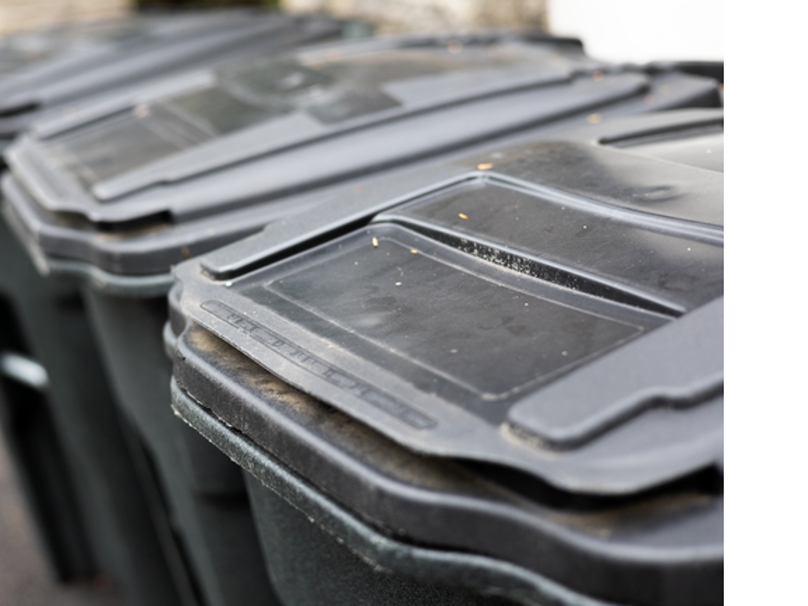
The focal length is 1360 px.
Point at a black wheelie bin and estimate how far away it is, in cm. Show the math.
Position in the image: (7, 285)
Edges: (41, 32), (58, 575)
Apparent span = sqrt((58 - 41)^2 + (575 - 32)^2) = 543 px
Real span ≈ 76.8 cm
Depth = focal length * real span / apparent span = 1360 * 76.8 / 543 = 192.4 cm
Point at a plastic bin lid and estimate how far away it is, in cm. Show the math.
Position in the image: (298, 136)
Edges: (17, 209), (713, 80)
Apparent span = sqrt((713 - 17)^2 + (209 - 80)^2) = 708 px
Real span ≈ 74.3 cm
Depth = focal length * real span / apparent span = 1360 * 74.3 / 708 = 142.7 cm
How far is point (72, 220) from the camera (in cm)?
138.2
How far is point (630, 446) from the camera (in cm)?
82.1
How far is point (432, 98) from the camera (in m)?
1.428
